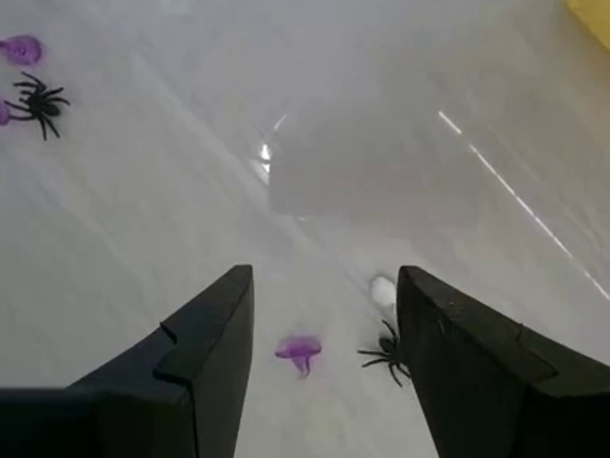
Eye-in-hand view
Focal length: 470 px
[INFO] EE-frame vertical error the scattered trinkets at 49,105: 24 millimeters up
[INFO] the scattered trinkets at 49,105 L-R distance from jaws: 137 millimeters left
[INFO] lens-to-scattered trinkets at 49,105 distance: 241 millimeters
